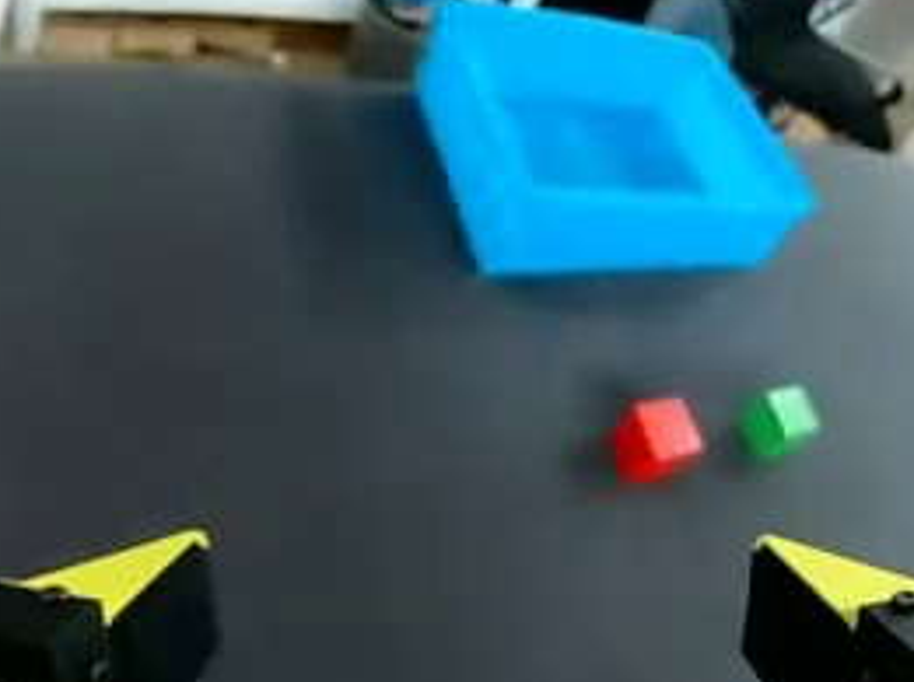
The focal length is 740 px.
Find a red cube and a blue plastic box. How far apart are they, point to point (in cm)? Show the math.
Red cube: at (653, 442), depth ≈ 34.1 cm
Blue plastic box: at (607, 145), depth ≈ 52.0 cm
Gap in the image plane ≈ 17.4 cm
Depth gap = 52.0 - 34.1 = 17.9 cm
Distance = sqrt(gap in the image plane^2 + depth gap^2) = sqrt(17.4^2 + 17.9^2) = 25.0 cm
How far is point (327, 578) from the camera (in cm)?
27.0
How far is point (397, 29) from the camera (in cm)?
137.0
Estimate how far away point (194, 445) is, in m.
0.28
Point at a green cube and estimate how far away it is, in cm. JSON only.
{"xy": [779, 417], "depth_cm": 38.4}
